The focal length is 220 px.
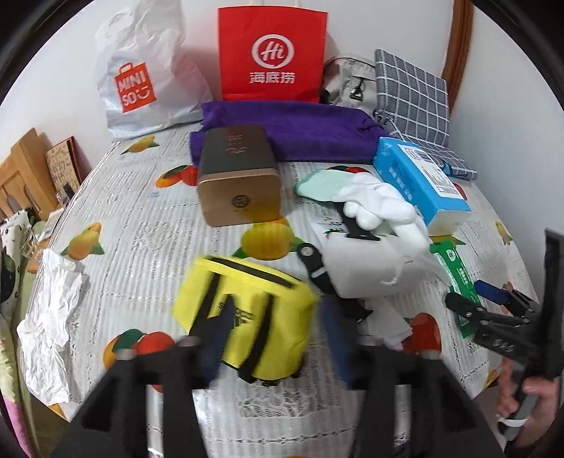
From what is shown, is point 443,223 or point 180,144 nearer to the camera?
point 443,223

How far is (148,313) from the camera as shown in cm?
16.4

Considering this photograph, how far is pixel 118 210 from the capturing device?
23.6 cm

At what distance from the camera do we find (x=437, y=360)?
57 mm

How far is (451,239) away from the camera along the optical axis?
242 millimetres

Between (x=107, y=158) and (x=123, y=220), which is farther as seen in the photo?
(x=107, y=158)

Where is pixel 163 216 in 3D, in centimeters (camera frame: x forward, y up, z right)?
(23.4, 3.4, -13.9)

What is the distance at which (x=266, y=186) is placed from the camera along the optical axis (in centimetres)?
19.8

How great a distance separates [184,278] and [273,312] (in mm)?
108

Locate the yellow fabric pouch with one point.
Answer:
(247,314)

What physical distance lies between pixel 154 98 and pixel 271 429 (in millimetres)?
507

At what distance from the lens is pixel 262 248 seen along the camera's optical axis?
214 millimetres

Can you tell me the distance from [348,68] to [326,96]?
101 millimetres

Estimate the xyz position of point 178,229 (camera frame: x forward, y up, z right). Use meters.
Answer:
(0.223, 0.017, -0.112)

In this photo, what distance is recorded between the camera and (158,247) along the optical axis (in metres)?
0.206

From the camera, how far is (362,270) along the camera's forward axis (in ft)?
0.473

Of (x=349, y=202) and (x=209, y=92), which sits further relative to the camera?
(x=209, y=92)

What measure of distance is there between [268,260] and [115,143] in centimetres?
47.9
